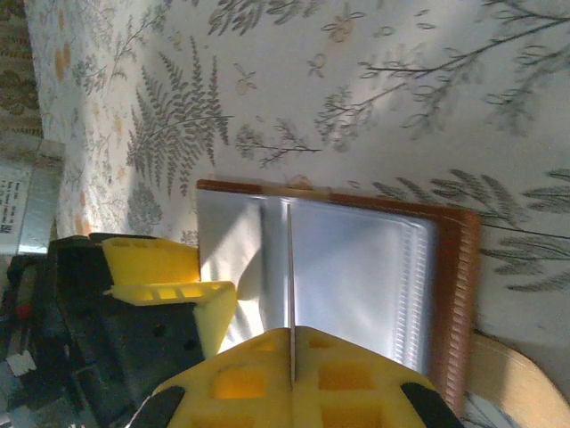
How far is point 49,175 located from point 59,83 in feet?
1.257

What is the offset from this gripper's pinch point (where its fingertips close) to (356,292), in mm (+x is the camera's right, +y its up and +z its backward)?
(26, 5, -44)

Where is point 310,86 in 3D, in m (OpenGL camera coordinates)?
(0.010, 0.054, -0.147)

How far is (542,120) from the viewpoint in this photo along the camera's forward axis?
9.2cm

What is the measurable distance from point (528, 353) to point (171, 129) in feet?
0.747

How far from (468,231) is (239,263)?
121 millimetres

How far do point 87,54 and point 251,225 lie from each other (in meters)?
0.288

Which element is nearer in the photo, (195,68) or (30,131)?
(195,68)

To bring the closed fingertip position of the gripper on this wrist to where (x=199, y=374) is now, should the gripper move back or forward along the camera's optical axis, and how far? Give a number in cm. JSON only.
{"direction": "back", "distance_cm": 2.5}

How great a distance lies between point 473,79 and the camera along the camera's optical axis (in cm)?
10.3

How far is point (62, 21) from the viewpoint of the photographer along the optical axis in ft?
1.253

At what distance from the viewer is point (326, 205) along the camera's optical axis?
0.472 feet

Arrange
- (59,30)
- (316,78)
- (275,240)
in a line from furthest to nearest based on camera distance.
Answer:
(59,30)
(275,240)
(316,78)

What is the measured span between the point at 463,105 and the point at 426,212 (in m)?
0.035

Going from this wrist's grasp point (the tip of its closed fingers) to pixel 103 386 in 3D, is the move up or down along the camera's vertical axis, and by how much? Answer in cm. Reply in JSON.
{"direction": "down", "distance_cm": 3.6}

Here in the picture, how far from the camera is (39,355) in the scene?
0.138 metres

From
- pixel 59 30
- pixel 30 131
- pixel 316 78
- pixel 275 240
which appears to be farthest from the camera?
pixel 30 131

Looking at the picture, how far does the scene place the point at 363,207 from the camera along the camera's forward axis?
0.436ft

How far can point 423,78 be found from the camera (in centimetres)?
11.3

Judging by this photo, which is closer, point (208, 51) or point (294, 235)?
point (294, 235)

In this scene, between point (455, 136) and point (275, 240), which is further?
point (275, 240)

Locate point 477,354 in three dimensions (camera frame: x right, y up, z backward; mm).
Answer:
(62, -46, -112)

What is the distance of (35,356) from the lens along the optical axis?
129 millimetres

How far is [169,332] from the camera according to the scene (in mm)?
150

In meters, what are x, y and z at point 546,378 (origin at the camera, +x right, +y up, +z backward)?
(0.075, -0.048, -0.100)

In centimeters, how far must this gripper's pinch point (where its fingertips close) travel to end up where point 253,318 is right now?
10.5
